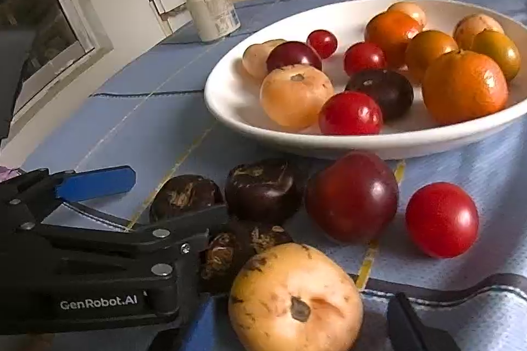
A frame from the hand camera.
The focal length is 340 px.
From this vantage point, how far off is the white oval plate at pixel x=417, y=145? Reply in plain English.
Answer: It's 14.2cm away.
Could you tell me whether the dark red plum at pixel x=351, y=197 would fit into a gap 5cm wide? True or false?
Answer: True
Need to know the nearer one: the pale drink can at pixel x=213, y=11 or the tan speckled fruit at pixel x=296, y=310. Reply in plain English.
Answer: Should be the tan speckled fruit.
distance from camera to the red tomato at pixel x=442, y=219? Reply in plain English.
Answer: Depth: 12.6cm.
